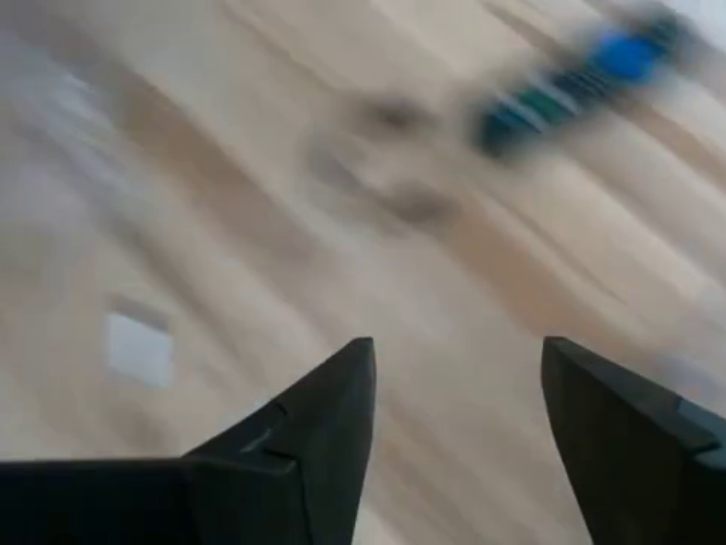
Work out how far point (114, 161) is from the camera's viewpoint. Use cm. Return JSON.
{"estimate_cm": 33.9}
I need to know if point (688, 196) is closer than 60 centimetres to the camera. Return JSON.
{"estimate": true}
Could you work out the distance between point (437, 214) and point (449, 482) in cm? Return JSON.
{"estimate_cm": 15.1}
Based on this photo, what's the distance between point (448, 520) and point (688, 196) in cm? Return JSON.
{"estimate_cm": 22.7}
